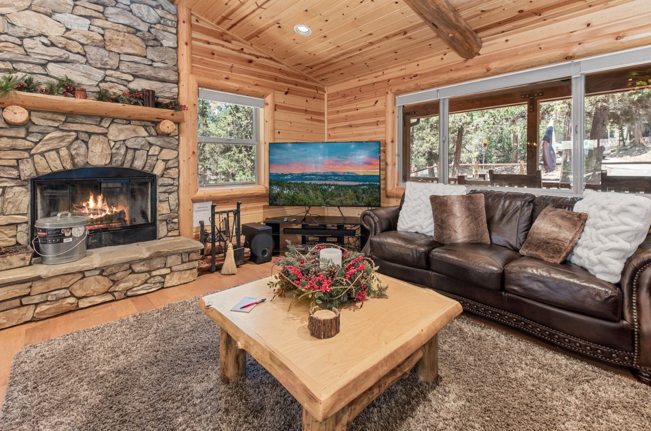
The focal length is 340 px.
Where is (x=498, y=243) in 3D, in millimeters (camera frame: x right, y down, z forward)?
(1432, 235, 2836)

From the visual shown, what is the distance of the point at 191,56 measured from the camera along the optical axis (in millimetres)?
3711

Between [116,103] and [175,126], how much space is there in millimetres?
569

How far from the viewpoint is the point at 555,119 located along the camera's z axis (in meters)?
3.19

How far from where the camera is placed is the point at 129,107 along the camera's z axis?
308 centimetres

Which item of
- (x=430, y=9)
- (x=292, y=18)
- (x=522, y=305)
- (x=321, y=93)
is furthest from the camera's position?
(x=321, y=93)

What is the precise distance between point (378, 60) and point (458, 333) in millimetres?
3286

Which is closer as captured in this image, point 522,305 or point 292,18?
point 522,305

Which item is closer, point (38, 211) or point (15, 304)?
point (15, 304)

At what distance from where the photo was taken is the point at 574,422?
147cm

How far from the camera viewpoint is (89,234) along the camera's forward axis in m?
3.07

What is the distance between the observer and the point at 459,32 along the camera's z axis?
10.2 ft

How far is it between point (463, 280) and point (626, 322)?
2.91 ft

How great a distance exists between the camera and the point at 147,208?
137 inches

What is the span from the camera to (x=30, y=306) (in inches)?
96.8

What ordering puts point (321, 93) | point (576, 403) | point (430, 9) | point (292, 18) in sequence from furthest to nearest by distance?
point (321, 93) > point (292, 18) > point (430, 9) > point (576, 403)

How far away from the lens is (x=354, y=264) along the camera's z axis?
1785 mm

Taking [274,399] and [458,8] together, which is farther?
[458,8]

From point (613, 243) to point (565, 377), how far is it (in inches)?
31.6

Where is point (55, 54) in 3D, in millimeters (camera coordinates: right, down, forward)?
(-2285, -1359, 2891)

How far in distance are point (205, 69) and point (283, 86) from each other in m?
1.09

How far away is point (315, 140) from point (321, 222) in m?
1.55

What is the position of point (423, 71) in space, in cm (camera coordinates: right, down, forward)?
(114, -167, 396)
